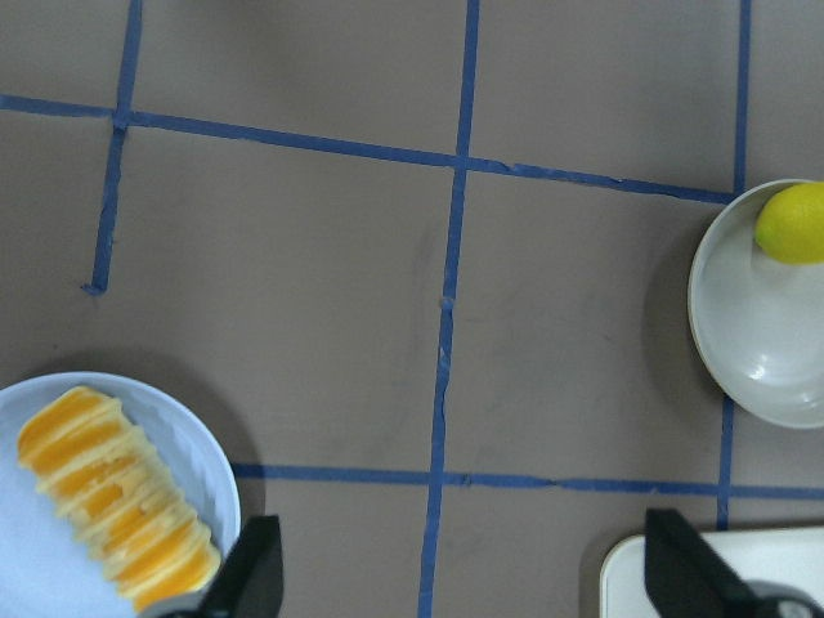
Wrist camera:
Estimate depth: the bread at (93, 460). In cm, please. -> 36.5
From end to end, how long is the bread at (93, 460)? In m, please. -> 0.145
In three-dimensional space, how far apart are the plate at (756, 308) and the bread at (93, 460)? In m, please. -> 0.499
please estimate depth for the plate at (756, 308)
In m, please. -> 0.485
